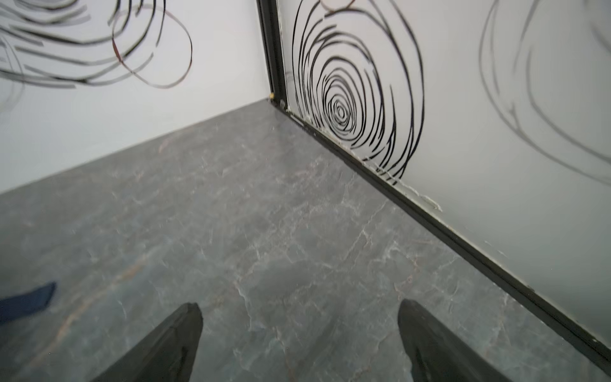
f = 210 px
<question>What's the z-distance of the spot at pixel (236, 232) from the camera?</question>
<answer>Its depth is about 24.6 centimetres.</answer>
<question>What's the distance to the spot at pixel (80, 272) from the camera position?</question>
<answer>It's about 23.0 centimetres away.</answer>
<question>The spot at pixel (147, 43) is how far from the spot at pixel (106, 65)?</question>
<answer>It's about 7.6 centimetres.</answer>
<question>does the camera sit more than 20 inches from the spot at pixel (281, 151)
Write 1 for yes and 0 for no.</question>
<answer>0</answer>
